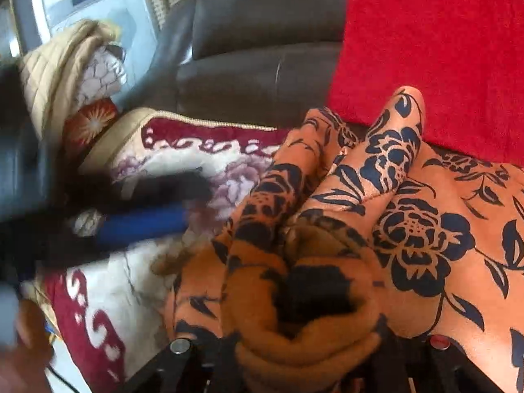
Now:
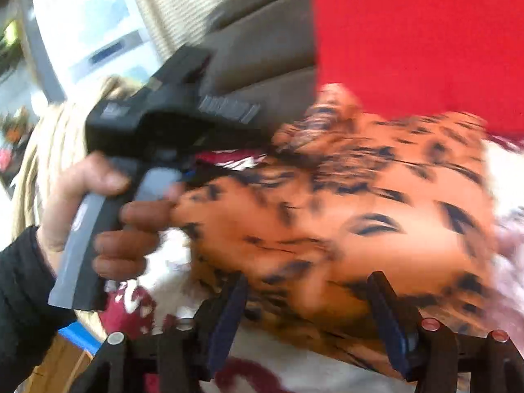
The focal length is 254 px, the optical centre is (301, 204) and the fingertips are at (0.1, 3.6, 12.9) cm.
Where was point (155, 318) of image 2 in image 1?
[125, 366]
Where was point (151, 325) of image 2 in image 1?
[122, 374]
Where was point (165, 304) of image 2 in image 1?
[136, 351]
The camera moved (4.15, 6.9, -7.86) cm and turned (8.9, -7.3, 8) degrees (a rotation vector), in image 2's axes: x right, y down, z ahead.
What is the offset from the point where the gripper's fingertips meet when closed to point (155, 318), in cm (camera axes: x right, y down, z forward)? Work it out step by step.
Same point in image 1: (125, 366)
Lens distortion: too large to triangulate
Depth by eye ~ 25.5 cm
Right of the camera ~ -18.2 cm
Down from the camera ~ 14.1 cm
From the fingertips = (right, down, depth) - fingertips = (-18.2, 14.1, 25.5) - (0.1, 3.6, 12.9) = (-18.3, 10.5, 12.6) cm
If I closed now, would that point be between the fingertips? no
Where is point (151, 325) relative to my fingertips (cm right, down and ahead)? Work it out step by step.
Same point in image 1: (122, 374)
Lens distortion: too large to triangulate
Depth by eye ~ 24.9 cm
Right of the camera ~ -18.6 cm
Down from the camera ~ 14.9 cm
From the fingertips = (right, down, depth) - fingertips = (-18.6, 14.9, 24.9) - (0.1, 3.6, 12.9) = (-18.7, 11.3, 12.0) cm
If I closed now, would that point be between the fingertips? no
